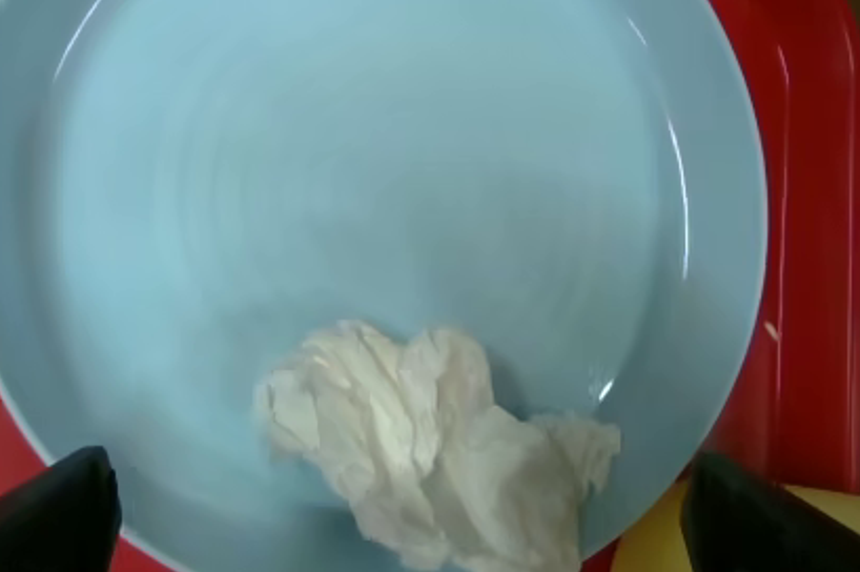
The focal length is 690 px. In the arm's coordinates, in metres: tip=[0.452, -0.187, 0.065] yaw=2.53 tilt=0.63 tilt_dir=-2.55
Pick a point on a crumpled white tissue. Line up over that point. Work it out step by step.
Crumpled white tissue: at (438, 461)
Where the gripper would land: (351, 440)
Error right in the image ≈ 0.016 m
Error up in the image ≈ -0.004 m
Image right, in the arm's axes = (cos(yaw), sin(yaw)) = (cos(2.53), sin(2.53)) = (-0.819, 0.574)
Image up, in the arm's axes = (-sin(yaw), cos(yaw)) = (-0.574, -0.819)
Move = error right × image right + error up × image up = 0.016 × (-0.819, 0.574) + (-0.004) × (-0.574, -0.819) = (-0.011, 0.012) m
Target = tip + move = (0.452, -0.187) + (-0.011, 0.012) = (0.441, -0.175) m
Distance to move = √((-0.011)² + 0.012²) = 0.016 m
Lined up to begin with (within 0.02 m)? 0.016 < 0.02, so yes
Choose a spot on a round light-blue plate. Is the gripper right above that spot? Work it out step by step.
Round light-blue plate: at (259, 135)
Where the gripper would land: (351, 440)
Error right in the image ≈ -0.018 m
Error up in the image ≈ 0.066 m
Image right, in the arm's axes = (cos(yaw), sin(yaw)) = (cos(2.53), sin(2.53)) = (-0.819, 0.574)
Image up, in the arm's axes = (-sin(yaw), cos(yaw)) = (-0.574, -0.819)
Move = error right × image right + error up × image up = -0.018 × (-0.819, 0.574) + 0.066 × (-0.574, -0.819) = (-0.023, -0.064) m
Target = tip + move = (0.452, -0.187) + (-0.023, -0.064) = (0.429, -0.251) m
Distance to move = √((-0.023)² + (-0.064)²) = 0.068 m
Lined up (within 0.02 m)? 0.068 ≥ 0.02, so no
